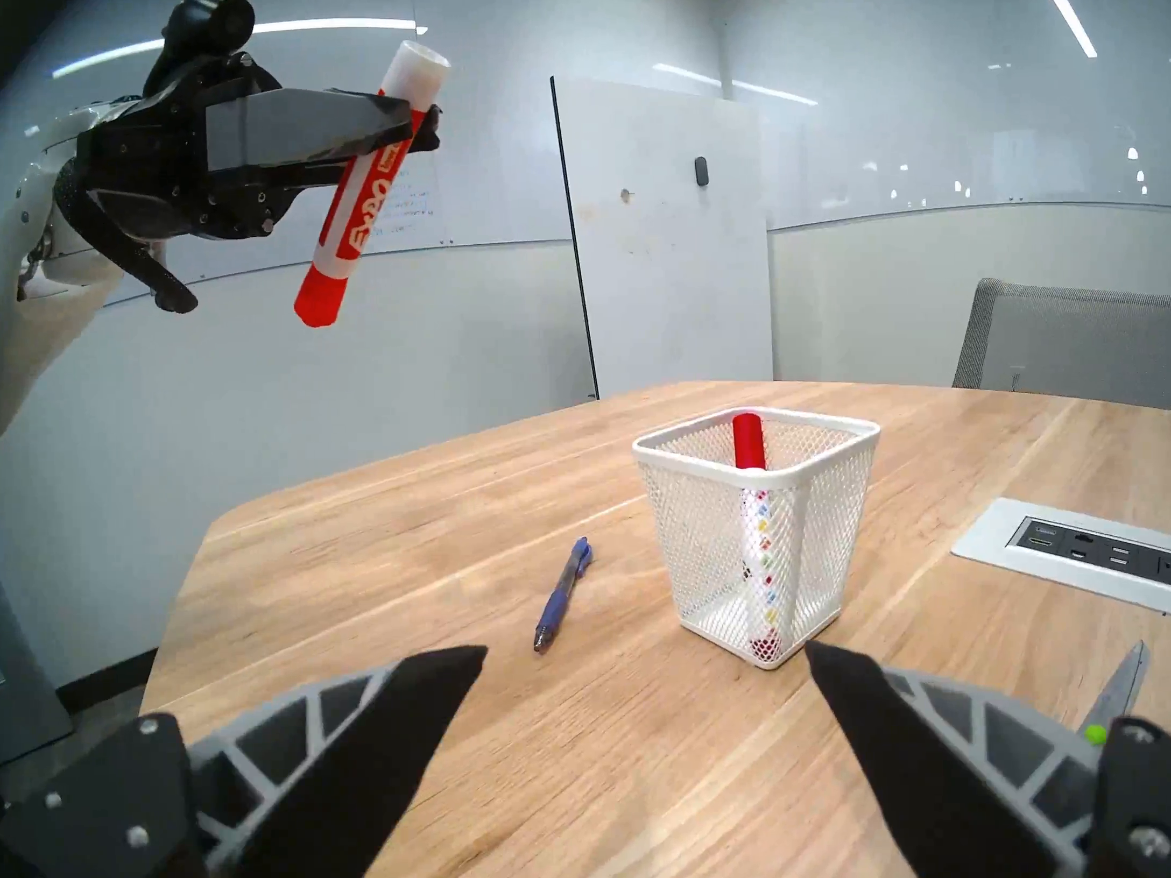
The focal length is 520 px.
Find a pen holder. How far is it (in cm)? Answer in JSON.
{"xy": [760, 552], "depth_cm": 22.6}
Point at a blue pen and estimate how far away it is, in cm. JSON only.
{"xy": [561, 594], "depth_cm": 33.8}
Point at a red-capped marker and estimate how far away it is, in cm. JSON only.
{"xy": [748, 442], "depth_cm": 29.6}
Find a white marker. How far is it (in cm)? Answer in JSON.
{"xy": [367, 188], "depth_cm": 16.5}
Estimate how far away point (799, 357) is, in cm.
288.6
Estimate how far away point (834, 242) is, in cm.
251.9
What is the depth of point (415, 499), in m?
0.59
